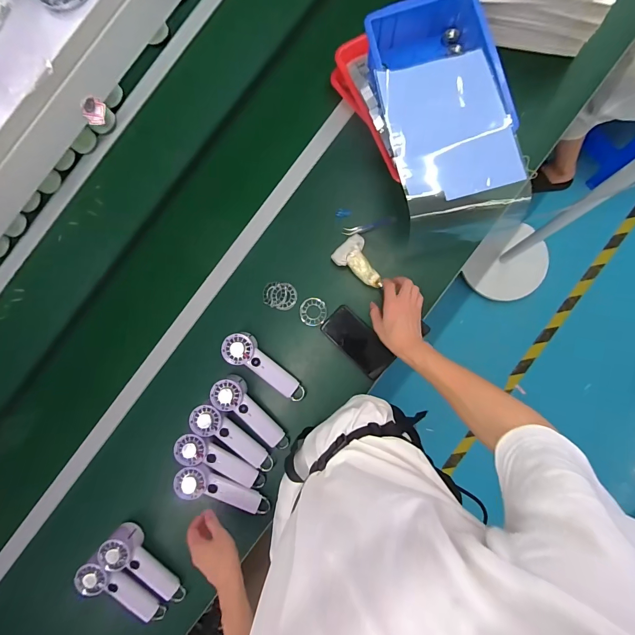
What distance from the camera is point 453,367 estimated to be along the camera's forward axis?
20.55 inches

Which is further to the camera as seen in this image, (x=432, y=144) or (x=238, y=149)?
(x=238, y=149)

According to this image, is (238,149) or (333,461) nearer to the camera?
(333,461)

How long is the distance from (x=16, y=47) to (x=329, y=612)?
0.531 m

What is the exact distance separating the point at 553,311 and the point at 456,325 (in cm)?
38.1

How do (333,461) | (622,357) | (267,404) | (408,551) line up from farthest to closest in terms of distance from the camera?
1. (622,357)
2. (267,404)
3. (333,461)
4. (408,551)

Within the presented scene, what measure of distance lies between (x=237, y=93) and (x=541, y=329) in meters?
1.357

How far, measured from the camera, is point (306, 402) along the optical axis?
2.445 ft

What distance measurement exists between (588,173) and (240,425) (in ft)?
5.599

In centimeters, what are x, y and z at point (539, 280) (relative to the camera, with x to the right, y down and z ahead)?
(90.4, -14.9, 140.3)

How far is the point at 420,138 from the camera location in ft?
2.433

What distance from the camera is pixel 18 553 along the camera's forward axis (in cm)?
77.7

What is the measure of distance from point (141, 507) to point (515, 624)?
0.834m

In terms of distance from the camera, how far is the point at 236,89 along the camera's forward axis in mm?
846

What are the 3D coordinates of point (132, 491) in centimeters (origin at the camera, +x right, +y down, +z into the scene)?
(-41.7, 39.1, 77.5)

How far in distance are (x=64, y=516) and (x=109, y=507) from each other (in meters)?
0.105

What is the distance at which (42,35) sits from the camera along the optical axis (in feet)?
1.020

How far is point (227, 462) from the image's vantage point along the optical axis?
711mm

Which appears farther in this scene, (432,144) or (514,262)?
(514,262)

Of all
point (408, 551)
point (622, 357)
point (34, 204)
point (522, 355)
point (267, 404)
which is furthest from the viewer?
point (622, 357)

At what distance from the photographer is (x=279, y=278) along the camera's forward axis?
759mm

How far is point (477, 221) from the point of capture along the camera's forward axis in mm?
673

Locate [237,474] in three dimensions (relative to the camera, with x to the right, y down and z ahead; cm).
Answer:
(-16.4, 32.4, 71.0)
